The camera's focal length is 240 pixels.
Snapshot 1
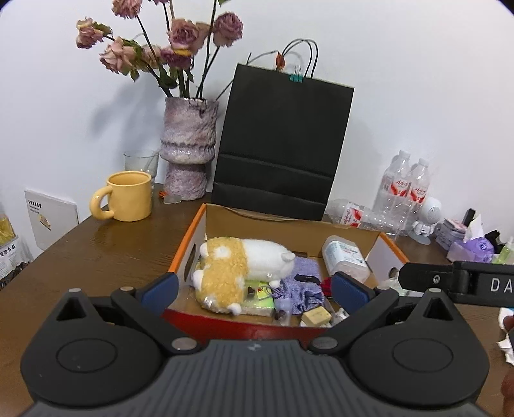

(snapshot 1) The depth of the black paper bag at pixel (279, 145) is 0.48 m.
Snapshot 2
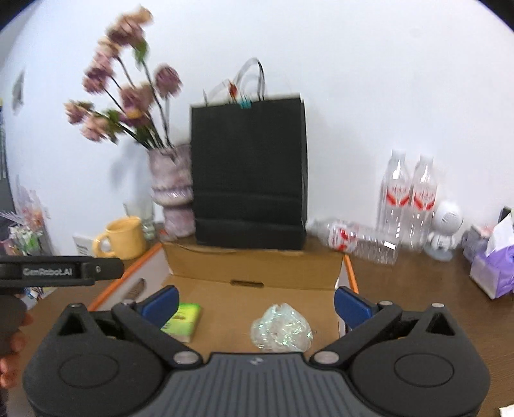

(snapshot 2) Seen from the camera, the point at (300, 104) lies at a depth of 0.39 m.
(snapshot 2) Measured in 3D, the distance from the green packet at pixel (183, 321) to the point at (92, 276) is 0.18 m.
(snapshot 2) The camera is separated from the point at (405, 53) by 0.35 m.
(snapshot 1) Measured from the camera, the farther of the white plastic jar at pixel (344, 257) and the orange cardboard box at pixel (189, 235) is the white plastic jar.
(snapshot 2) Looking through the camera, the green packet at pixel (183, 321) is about 0.31 m away.
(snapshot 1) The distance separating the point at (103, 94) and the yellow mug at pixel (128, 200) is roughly 0.45 m.
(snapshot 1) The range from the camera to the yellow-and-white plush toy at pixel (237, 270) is 0.27 m.
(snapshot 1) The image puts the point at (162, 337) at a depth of 0.06 m.
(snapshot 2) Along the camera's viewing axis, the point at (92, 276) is 0.15 m out.
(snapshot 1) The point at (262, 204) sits 0.53 m from the camera.
